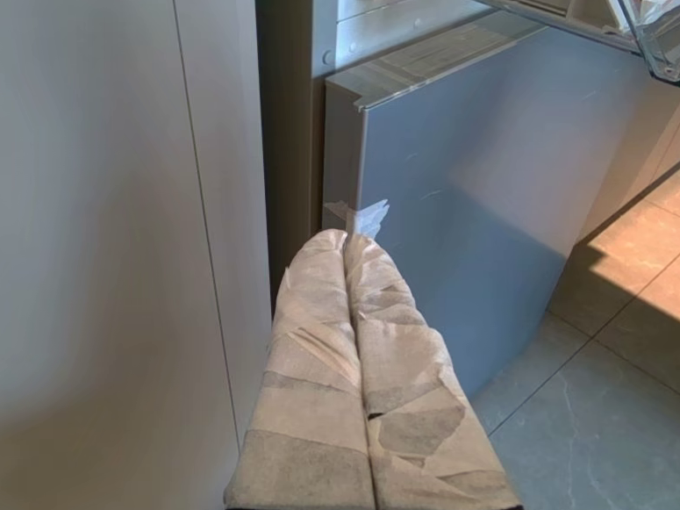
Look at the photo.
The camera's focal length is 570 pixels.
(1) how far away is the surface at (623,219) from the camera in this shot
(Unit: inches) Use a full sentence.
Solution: From the lens, the surface at (623,219) is about 63.6 in away.
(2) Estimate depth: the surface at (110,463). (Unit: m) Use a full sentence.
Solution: The distance from the camera to the surface at (110,463) is 0.564 m.
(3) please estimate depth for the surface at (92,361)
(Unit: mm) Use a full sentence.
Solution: The surface at (92,361) sits 473 mm from the camera.
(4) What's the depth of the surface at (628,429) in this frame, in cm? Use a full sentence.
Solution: The surface at (628,429) is at a depth of 113.5 cm.
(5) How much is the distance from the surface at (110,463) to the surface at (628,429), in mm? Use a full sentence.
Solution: The surface at (110,463) and the surface at (628,429) are 978 mm apart.
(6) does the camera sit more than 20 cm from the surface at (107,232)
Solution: yes
